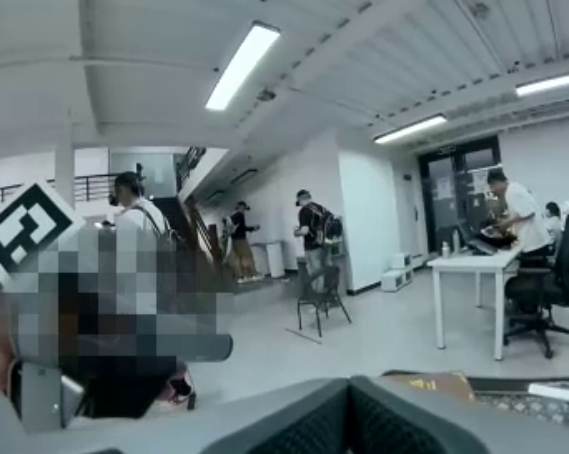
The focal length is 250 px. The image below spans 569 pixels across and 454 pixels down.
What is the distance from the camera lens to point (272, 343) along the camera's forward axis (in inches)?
101.67

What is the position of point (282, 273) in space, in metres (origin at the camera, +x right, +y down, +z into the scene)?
(-0.067, 0.959, 5.192)

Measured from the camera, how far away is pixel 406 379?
1.665ft

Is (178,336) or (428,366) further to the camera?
(428,366)

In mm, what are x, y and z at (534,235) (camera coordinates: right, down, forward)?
(2166, 17, 1521)

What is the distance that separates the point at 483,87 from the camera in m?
2.49

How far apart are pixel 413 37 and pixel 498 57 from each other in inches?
45.08

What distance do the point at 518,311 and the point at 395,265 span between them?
2503 mm

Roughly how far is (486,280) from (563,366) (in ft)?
8.03

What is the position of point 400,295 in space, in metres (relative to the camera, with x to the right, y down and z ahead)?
(1.716, 1.024, 3.396)

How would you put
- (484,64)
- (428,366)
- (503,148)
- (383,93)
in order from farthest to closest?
(503,148)
(383,93)
(484,64)
(428,366)

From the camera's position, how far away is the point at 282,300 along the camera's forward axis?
4.31 metres

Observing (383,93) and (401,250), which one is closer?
(383,93)

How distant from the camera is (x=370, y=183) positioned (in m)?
4.20

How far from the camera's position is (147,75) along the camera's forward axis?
2.45 m

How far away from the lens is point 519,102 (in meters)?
2.56

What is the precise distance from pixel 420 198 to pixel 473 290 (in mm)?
2851

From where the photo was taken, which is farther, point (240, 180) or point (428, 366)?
point (240, 180)

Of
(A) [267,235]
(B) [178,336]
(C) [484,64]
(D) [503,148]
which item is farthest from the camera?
(A) [267,235]

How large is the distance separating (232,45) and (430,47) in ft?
6.46

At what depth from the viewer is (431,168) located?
16.431ft

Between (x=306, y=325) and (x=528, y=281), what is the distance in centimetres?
241.0

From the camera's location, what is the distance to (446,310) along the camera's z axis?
2.40 m
